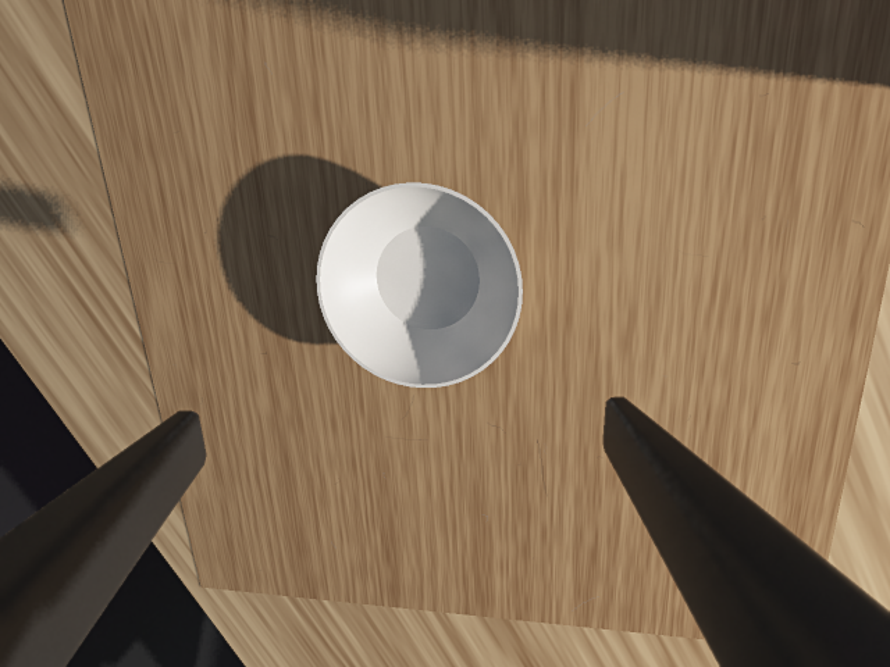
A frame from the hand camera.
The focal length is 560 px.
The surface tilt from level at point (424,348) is 43°.
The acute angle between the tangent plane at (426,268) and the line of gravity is 90°.
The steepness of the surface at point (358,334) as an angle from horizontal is 52°.
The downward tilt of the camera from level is 69°.
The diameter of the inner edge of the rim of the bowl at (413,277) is 8.2 cm.
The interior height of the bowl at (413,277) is 2.1 cm.
